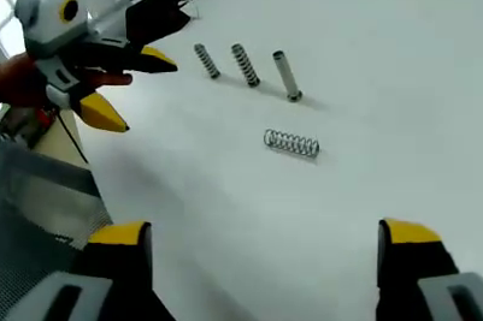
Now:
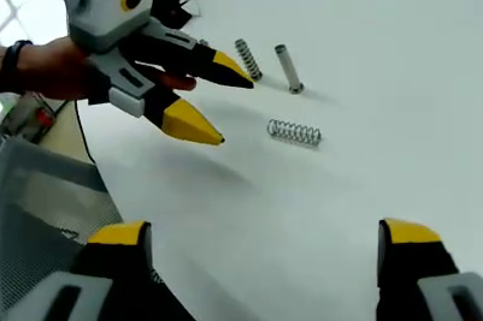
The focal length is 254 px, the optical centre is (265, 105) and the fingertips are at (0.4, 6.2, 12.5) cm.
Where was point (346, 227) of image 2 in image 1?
[344, 233]
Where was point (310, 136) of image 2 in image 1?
[308, 148]
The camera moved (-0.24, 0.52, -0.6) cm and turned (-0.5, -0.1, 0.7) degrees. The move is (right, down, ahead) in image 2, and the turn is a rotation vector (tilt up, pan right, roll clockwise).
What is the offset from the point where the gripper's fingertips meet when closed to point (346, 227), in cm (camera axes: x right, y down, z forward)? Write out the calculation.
Same point in image 1: (344, 233)
Lens distortion: too large to triangulate
Depth by eye ≈ 15.7 cm
Right of the camera ≈ 5.7 cm
Down from the camera ≈ 8.6 cm
Offset = (right, down, depth) - fingertips = (5.7, 8.6, 15.7) - (0.4, 6.2, 12.5) = (5.3, 2.4, 3.2) cm
Between the fingers? no
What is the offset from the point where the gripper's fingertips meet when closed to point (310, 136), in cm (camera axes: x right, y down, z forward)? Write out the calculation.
Same point in image 1: (308, 148)
Lens distortion: small
Corrected for the turn = (308, 148) rotated by (0.5, 0.1, -0.7) degrees = (309, 145)
Disparity in y = 145 - 136 = 9 px, too small to triangulate
Depth by eye ≈ 21.7 cm
Right of the camera = (x - centre x) × depth / focal length = (310 - 265) × 21.7 / 254 = 3.8 cm
Down from the camera = (y - centre y) × depth / focal length = (136 - 105) × 21.7 / 254 = 2.6 cm
Offset = (right, down, depth) - fingertips = (3.8, 2.6, 21.7) - (0.4, 6.2, 12.5) = (3.4, -3.6, 9.2) cm
Between the fingers? no
